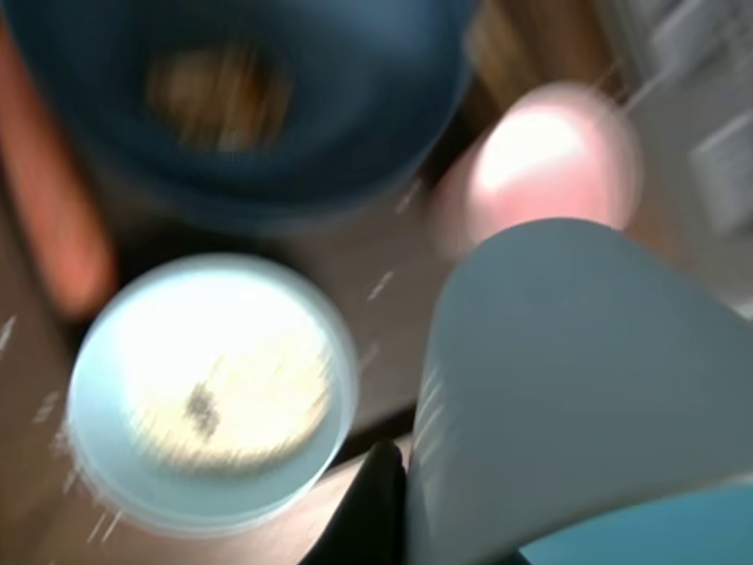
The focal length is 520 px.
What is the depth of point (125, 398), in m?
0.239
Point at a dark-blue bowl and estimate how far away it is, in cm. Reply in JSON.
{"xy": [368, 54], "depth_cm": 28.4}
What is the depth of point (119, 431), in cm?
23.6
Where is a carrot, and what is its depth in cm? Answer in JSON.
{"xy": [67, 235], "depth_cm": 22.5}
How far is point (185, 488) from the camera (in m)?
0.246
